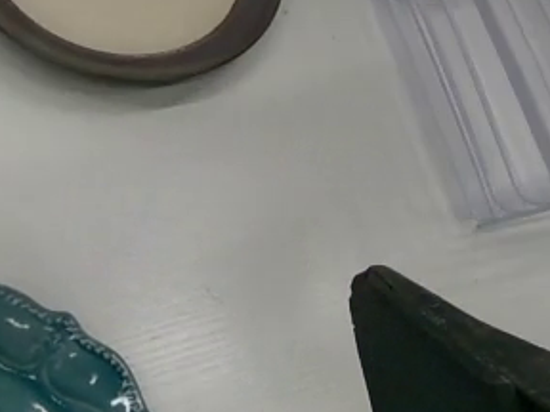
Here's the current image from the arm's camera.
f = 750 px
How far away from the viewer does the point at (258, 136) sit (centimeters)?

About 48.0 centimeters

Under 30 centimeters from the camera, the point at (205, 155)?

No

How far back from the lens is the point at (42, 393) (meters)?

About 0.364 meters

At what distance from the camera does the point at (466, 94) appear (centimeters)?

About 56.1 centimeters

